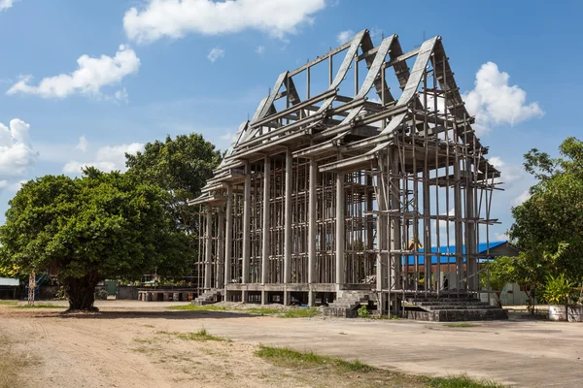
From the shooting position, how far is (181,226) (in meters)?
72.2

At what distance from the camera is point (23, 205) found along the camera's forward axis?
32719 mm

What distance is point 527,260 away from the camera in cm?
3409

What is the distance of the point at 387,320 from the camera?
98.2ft

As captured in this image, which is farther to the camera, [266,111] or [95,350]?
[266,111]

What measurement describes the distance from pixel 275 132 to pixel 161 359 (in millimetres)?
28521

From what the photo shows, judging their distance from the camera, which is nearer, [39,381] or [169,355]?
[39,381]

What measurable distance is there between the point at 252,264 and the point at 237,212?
20.1 feet

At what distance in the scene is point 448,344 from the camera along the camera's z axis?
18266mm

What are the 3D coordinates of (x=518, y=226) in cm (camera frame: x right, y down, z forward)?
(1350, 194, 3675)

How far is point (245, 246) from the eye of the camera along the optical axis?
45.4 meters

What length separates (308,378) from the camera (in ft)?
39.3

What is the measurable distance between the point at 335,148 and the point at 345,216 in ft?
24.1

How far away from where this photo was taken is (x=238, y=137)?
53188 millimetres

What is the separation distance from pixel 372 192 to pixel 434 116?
963cm

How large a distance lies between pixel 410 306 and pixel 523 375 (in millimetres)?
22763

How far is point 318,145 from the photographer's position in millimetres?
37031

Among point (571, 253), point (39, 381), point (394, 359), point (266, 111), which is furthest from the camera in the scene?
point (266, 111)

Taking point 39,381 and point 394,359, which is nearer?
point 39,381

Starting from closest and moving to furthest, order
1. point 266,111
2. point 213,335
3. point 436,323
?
point 213,335 < point 436,323 < point 266,111

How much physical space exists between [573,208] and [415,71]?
1180 centimetres

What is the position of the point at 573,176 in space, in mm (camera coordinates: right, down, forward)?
(17785, -1133, 38906)

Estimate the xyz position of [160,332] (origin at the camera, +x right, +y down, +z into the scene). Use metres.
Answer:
(-4.67, 4.94, 22.05)
